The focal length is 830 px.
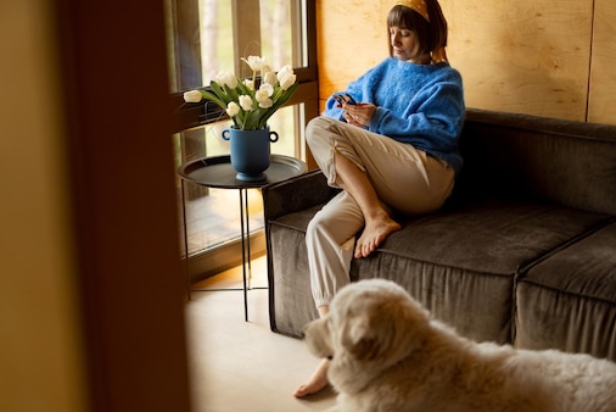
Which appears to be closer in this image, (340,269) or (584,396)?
(584,396)

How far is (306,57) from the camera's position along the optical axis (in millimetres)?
4069

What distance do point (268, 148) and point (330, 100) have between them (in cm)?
33

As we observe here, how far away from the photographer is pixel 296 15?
159 inches

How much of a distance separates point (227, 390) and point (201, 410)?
0.54 ft

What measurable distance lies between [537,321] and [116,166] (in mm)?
1996

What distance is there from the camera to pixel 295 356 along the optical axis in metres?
3.03

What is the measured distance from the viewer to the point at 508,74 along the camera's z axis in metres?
3.47

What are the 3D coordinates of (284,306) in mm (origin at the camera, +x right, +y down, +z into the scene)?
(-90, 380, 3156)

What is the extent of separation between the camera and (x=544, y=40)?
11.0 feet

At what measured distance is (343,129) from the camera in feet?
10.0

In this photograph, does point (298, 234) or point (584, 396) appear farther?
point (298, 234)

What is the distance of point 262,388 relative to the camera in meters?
2.81

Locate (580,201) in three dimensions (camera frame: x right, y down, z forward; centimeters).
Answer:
(102, -2, 309)

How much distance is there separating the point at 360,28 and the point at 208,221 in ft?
3.73

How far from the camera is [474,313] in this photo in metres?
2.63

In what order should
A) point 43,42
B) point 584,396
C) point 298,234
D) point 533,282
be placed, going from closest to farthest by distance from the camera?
point 43,42 < point 584,396 < point 533,282 < point 298,234

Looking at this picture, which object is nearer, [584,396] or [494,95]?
[584,396]

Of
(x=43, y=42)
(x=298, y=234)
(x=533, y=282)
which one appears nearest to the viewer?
(x=43, y=42)

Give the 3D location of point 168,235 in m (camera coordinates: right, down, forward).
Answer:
(-0.13, 0.03, 0.80)

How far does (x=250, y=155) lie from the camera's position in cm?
322

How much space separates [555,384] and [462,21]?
1.90 metres

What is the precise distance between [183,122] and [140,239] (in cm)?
282
